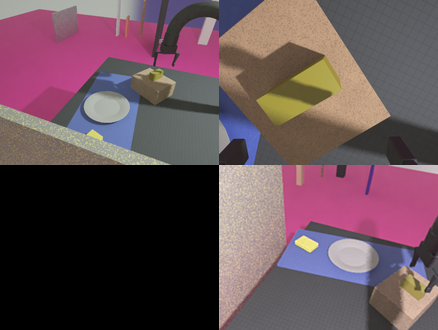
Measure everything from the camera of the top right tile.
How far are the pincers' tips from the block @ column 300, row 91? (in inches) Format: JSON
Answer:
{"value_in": 2.4}
